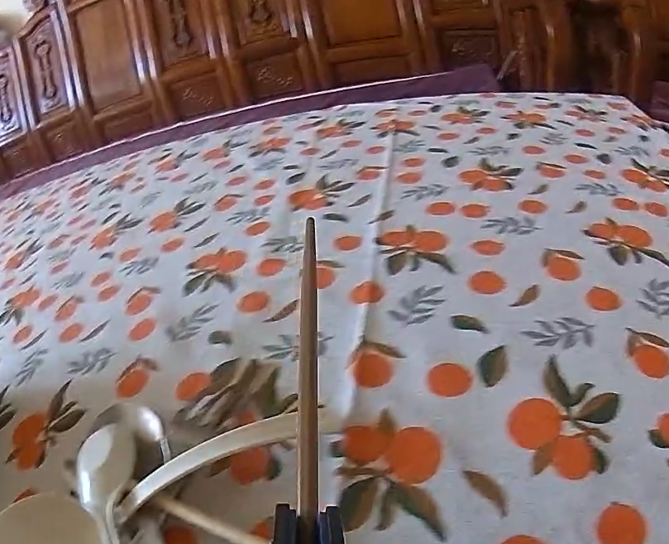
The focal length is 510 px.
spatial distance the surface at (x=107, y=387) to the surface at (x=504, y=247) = 256 millimetres
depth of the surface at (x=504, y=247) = 310 millimetres
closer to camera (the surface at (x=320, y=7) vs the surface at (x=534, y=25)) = the surface at (x=534, y=25)
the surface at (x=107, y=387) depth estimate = 272 millimetres
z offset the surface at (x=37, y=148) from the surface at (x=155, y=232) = 1014 millimetres
